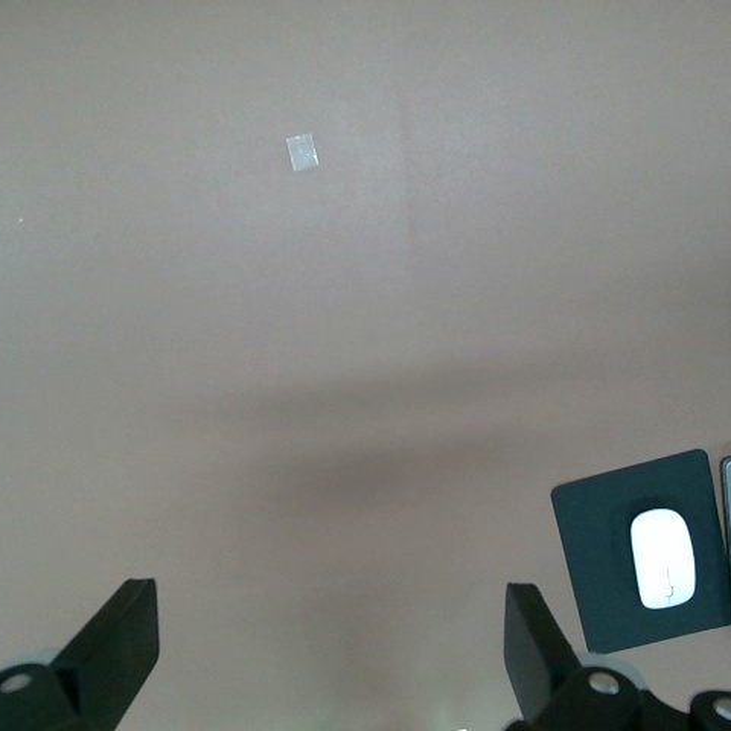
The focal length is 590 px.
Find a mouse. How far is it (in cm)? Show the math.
Position in the image: (658, 532)
Edge pixels: (633, 562), (694, 554)
Size in pixels = sqrt((694 - 633)^2 + (562 - 554)^2) = 62 px
Physical size: about 6.1 cm
Depth = focal length * physical size / size in pixels = 590 * 6.1 / 62 = 58.0 cm
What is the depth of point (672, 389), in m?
0.582
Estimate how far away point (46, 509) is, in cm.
62.5
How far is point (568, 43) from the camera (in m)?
0.520
